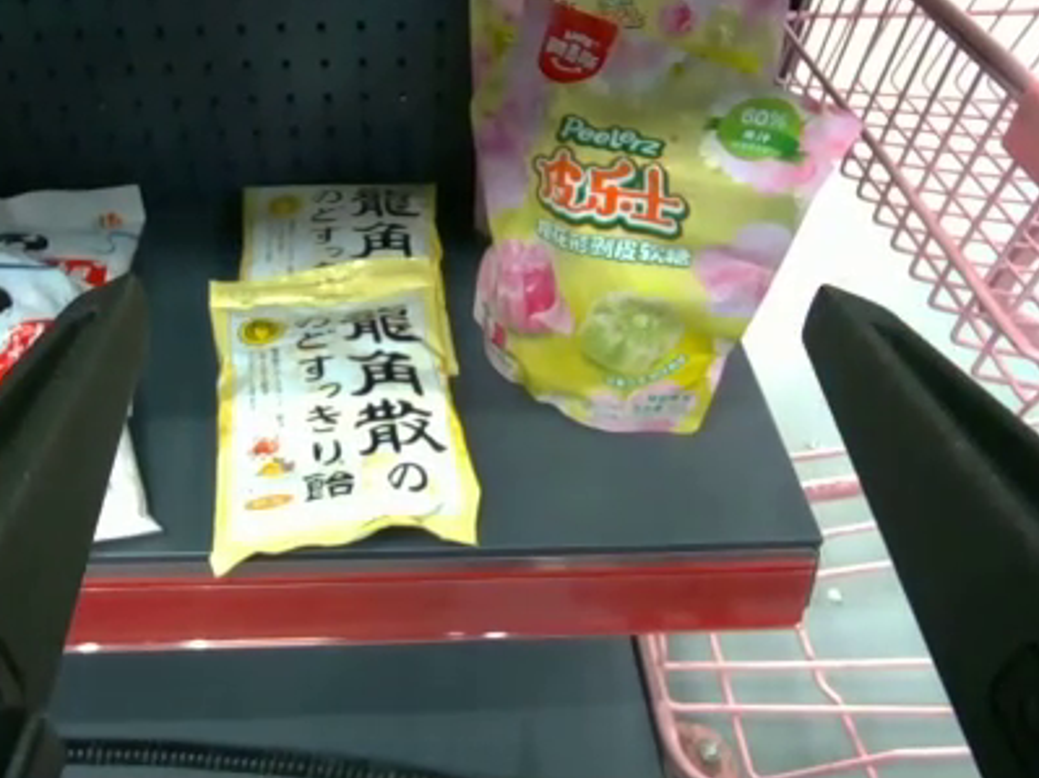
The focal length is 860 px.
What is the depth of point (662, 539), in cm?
40.1
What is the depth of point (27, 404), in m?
0.098
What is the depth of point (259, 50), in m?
0.506
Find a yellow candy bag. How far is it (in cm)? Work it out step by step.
Location: (342, 438)
Endpoints: (220, 426), (448, 398)
Apparent size = √((448 − 220)² + (426 − 398)²) = 230 px
Real size ≈ 11.3 cm
Distance = focal length × real size / apparent size = 860 × 11.3 / 230 = 42.3 cm
